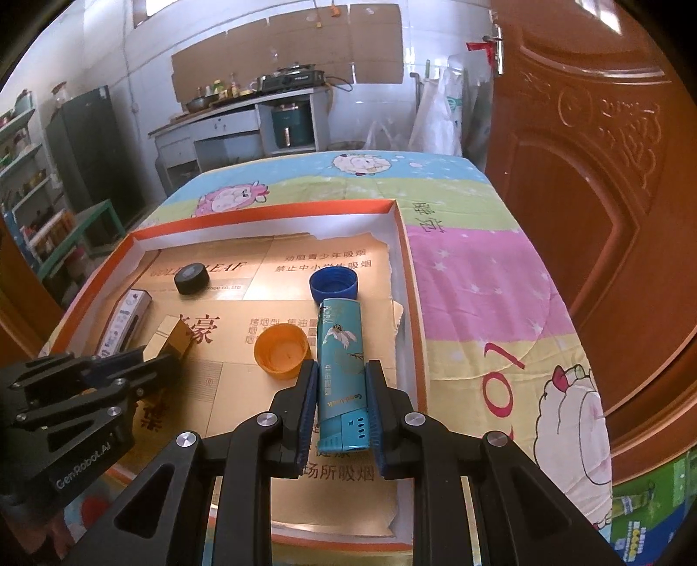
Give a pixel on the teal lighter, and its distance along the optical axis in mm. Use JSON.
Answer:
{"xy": [341, 362], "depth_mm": 118}

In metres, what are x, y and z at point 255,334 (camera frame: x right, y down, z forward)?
(-0.055, 0.022, 0.159)

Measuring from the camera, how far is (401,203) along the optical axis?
0.904ft

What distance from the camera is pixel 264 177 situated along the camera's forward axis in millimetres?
370

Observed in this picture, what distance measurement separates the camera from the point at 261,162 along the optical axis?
43.6 cm

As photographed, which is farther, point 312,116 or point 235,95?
point 235,95

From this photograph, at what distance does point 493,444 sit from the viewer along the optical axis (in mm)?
61

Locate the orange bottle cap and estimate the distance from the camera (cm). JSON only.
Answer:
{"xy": [280, 348], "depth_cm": 14.5}

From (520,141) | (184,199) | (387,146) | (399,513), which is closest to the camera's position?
(399,513)

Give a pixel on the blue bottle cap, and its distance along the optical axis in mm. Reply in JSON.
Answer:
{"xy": [334, 283], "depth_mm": 175}

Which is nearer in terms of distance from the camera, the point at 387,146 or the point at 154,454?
the point at 154,454

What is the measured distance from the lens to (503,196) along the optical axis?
0.671 metres

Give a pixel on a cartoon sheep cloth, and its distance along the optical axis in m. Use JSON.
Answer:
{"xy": [479, 279], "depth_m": 0.188}

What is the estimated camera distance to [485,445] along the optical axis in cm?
6.1

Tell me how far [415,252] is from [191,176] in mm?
1984

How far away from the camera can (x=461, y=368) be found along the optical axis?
0.458 feet

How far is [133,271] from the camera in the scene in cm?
23.5

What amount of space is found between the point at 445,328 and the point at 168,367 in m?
0.171

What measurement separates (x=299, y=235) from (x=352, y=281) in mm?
93

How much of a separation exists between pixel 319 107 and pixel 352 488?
1.652 meters

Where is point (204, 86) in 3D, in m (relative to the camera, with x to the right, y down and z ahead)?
(-1.080, -1.651, 1.390)
